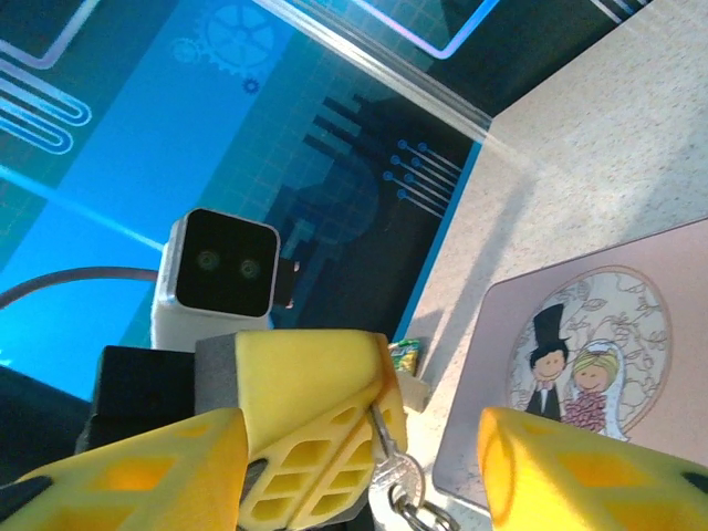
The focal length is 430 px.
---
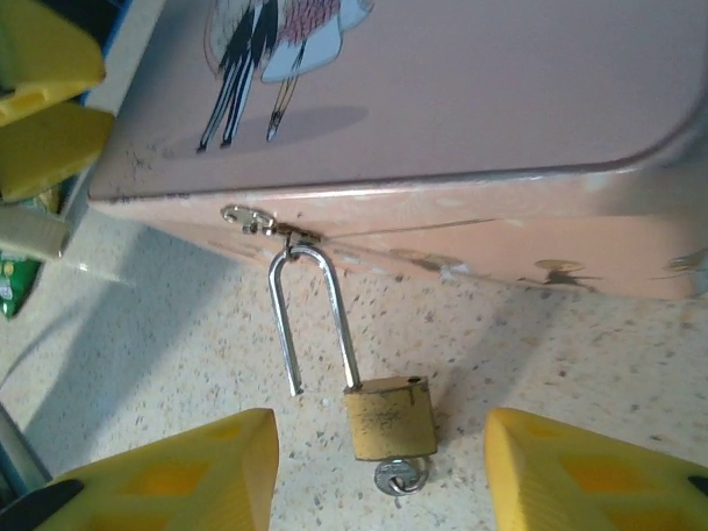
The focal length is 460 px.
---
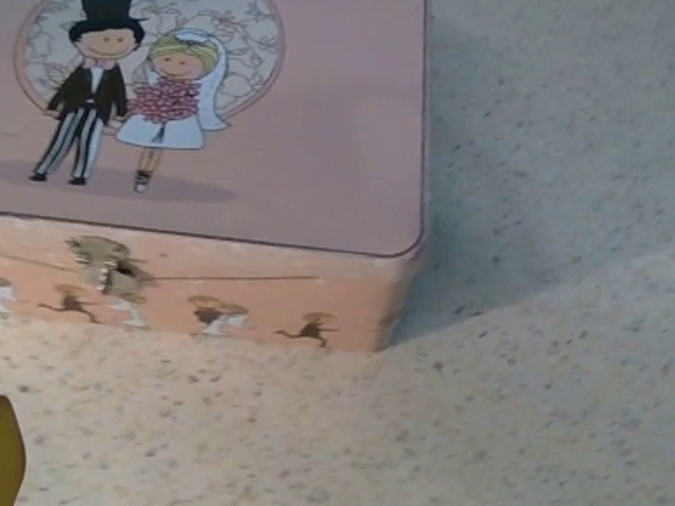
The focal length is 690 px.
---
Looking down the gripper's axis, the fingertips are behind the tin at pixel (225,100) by 8.0in.
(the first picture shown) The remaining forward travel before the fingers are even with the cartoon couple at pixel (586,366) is 5.2in.
